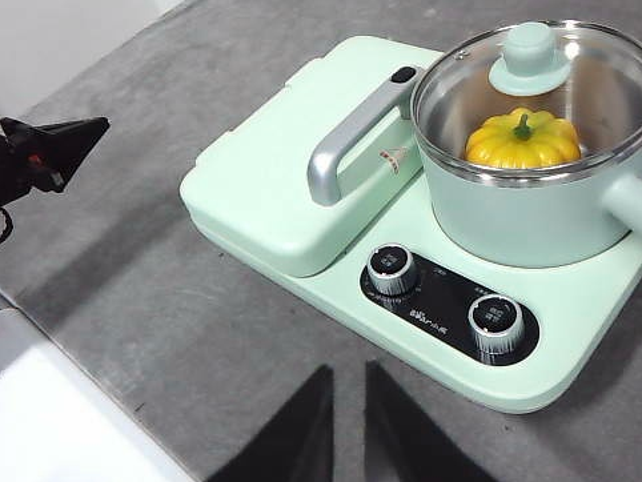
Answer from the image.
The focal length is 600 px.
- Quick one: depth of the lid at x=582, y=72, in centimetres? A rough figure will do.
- approximately 41 cm
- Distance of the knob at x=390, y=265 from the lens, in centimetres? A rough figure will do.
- approximately 42 cm
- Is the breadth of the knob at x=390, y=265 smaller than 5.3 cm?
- yes
